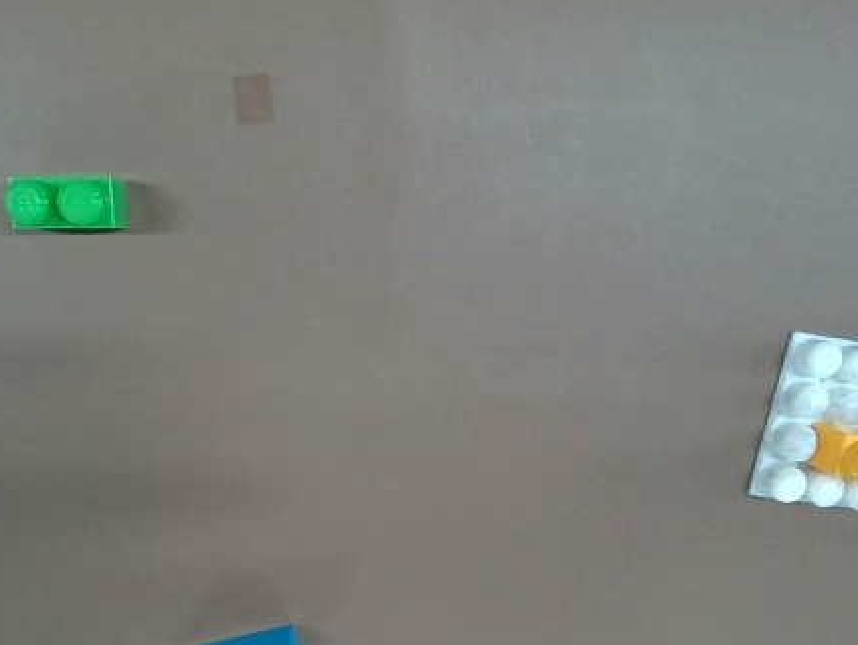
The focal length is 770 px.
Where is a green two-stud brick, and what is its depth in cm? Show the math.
Position in the image: (85, 204)
Endpoints: (66, 179), (66, 228)
Size in the image = 228 - 179 = 49 px
Physical size ≈ 3.0 cm
Depth = focal length × physical size / size in the image = 770 × 3.0 / 49 = 47.1 cm
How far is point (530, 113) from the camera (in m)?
0.513
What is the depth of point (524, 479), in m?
0.572
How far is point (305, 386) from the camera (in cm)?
54.5
